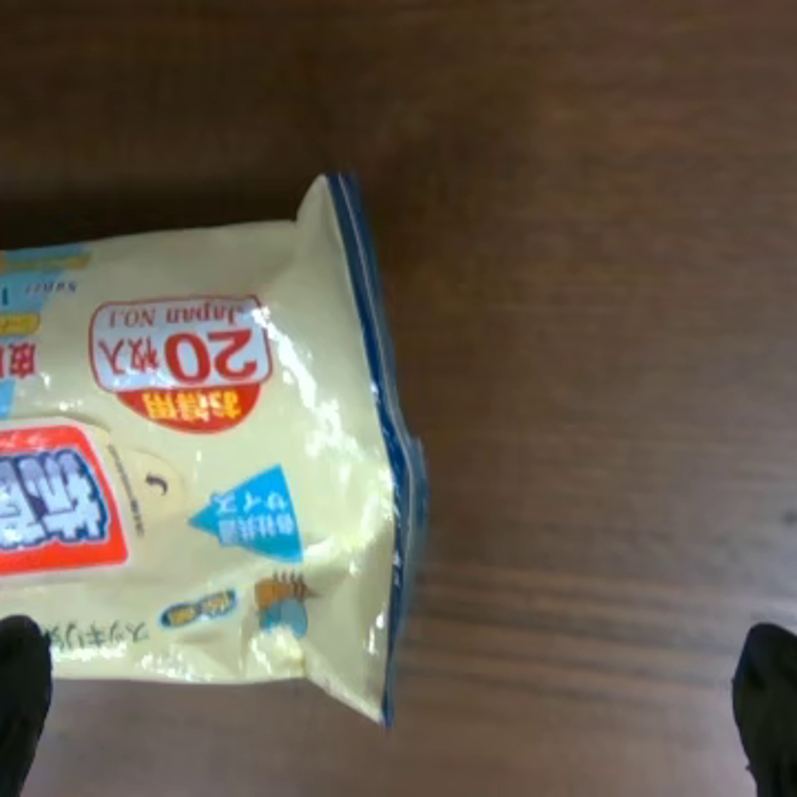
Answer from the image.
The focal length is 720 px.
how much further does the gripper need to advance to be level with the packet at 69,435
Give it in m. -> 0.07 meters forward.
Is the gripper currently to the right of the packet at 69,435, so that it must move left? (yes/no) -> Yes.
